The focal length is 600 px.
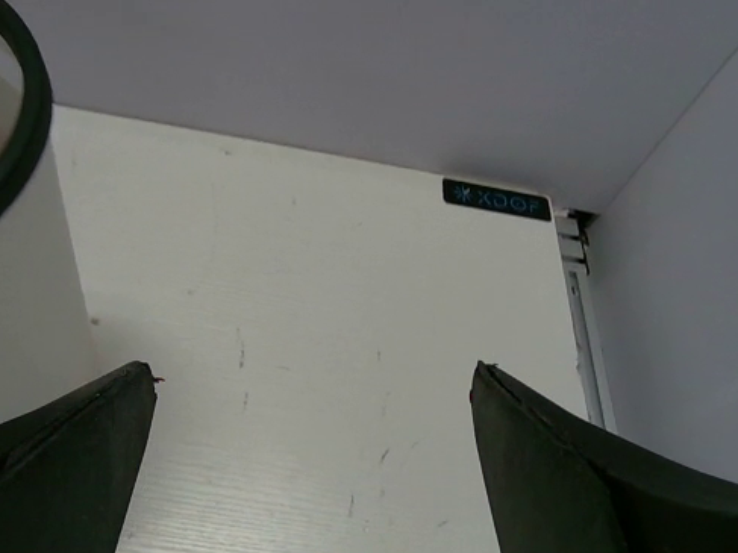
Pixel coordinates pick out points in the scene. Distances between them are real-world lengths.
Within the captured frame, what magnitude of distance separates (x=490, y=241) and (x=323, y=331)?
0.19m

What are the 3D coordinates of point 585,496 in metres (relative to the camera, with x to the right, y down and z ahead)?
(0.031, 0.032, 0.085)

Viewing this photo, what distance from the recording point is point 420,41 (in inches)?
19.06

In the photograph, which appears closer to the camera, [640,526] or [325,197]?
[640,526]

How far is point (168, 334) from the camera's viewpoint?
1.428 ft

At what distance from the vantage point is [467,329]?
0.50m

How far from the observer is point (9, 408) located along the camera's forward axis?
299mm

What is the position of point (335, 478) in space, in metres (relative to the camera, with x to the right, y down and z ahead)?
(-0.023, 0.140, 0.403)

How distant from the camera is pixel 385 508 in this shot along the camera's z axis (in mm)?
398

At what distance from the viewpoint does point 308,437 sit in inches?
16.32

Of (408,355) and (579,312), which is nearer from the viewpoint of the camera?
(408,355)

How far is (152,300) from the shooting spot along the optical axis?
1.469 feet

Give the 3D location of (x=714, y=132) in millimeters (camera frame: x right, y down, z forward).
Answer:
(275, -114, 493)

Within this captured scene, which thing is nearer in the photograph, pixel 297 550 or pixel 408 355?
pixel 297 550

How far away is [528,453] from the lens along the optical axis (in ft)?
0.36

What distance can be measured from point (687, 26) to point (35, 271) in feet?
1.58

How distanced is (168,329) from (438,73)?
0.30m

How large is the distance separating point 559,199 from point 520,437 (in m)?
0.55

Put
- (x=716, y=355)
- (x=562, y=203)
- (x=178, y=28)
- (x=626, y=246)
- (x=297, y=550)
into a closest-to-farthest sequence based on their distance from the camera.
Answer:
(x=297, y=550) < (x=716, y=355) < (x=178, y=28) < (x=626, y=246) < (x=562, y=203)

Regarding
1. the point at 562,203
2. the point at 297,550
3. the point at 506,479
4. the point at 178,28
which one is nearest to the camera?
the point at 506,479

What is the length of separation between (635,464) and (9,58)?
0.837 ft

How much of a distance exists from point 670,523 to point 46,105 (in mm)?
233

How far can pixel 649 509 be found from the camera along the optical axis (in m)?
0.07
